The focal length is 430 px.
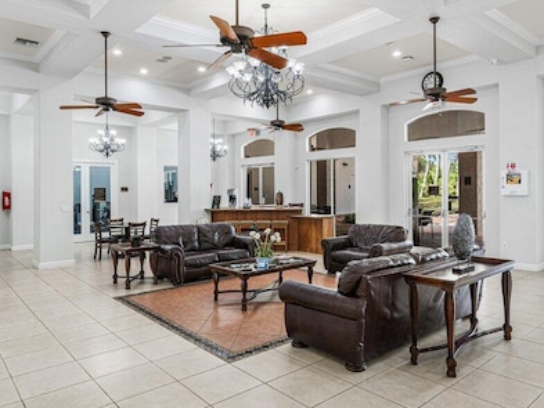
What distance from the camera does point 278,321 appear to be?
471 cm

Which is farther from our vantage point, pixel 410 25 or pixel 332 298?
pixel 410 25

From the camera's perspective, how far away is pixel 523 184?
23.9ft

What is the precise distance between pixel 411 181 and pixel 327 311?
21.7 feet

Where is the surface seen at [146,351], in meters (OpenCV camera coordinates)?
(-1.12, 1.31, 3.90)

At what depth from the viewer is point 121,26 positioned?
5554mm

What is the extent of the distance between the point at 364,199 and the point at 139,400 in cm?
789

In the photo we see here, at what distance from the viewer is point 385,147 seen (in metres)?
9.69

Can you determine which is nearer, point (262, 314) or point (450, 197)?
point (262, 314)

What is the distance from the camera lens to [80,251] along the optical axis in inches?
415

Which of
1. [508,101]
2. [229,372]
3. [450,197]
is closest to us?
[229,372]

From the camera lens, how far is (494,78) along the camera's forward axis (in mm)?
7607

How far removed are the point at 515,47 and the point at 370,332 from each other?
5.50 meters

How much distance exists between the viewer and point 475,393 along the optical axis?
3067 mm

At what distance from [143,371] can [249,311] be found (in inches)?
68.6

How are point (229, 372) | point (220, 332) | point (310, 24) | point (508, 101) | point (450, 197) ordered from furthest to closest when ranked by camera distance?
point (450, 197), point (508, 101), point (310, 24), point (220, 332), point (229, 372)

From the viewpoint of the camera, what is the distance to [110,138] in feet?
37.0

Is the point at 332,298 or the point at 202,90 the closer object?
the point at 332,298

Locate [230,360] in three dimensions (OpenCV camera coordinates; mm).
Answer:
(-346, 1311, 3679)

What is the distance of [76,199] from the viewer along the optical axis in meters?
12.5

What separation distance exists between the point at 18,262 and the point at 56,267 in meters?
1.36

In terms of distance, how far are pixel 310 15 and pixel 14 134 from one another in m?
8.15

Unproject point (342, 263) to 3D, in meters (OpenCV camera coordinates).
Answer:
(1.12, 0.94, 6.87)
